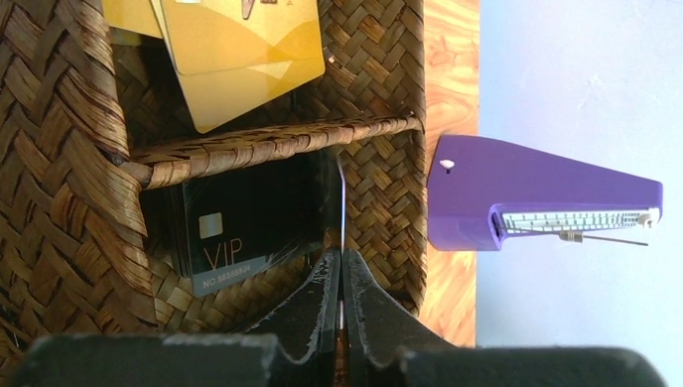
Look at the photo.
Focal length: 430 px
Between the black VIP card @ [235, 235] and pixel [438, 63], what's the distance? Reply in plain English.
Straight-line distance, the black VIP card @ [235, 235] to pixel [438, 63]: 33.8 cm.
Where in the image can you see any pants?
I'd need a view that shows the pants, and this one doesn't.
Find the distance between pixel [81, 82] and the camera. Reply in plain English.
Pixel [81, 82] sits 7.6 cm from the camera.
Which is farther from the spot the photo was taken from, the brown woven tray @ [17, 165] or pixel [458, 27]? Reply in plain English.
Looking at the brown woven tray @ [17, 165] and pixel [458, 27], the one further back is pixel [458, 27].
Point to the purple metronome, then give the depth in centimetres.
[532, 199], 38.8 cm
